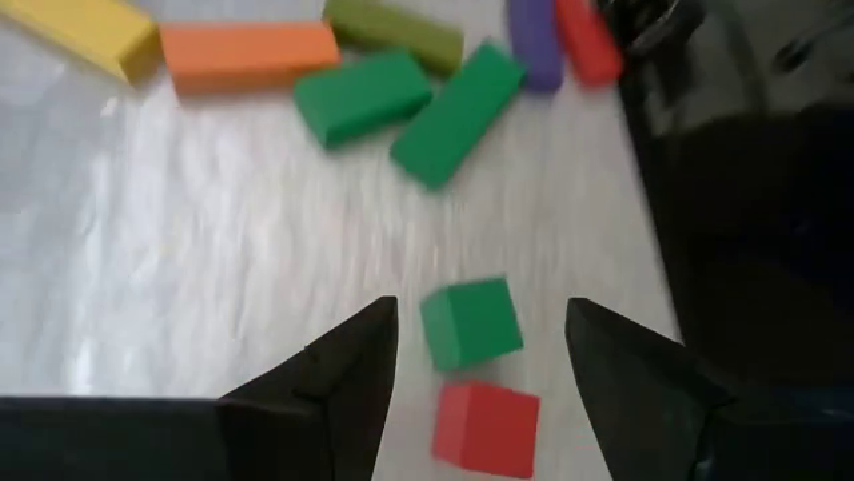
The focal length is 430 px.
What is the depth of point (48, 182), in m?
0.161
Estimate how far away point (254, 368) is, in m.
0.165
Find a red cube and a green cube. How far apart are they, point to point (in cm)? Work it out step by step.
Red cube: pixel (487, 426), depth ≈ 15.4 cm
Green cube: pixel (470, 321), depth ≈ 16.6 cm
Gap in the image plane ≈ 3.6 cm
Depth gap = 16.6 - 15.4 = 1.2 cm
Distance = √(gap in the image plane² + depth gap²) = √(3.6² + 1.2²) = 3.8 cm
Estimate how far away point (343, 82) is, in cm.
19.8
